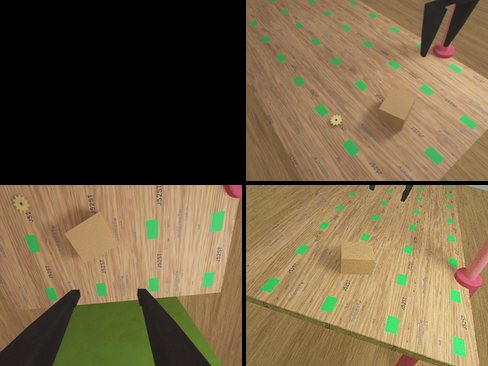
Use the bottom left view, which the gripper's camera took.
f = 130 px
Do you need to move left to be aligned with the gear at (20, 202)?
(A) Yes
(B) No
A
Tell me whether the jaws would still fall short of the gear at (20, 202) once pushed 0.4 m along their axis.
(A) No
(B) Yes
A
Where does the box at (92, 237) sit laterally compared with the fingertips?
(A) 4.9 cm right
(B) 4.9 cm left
B
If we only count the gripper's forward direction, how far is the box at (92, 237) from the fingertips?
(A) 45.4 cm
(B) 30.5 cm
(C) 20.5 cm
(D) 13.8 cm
C
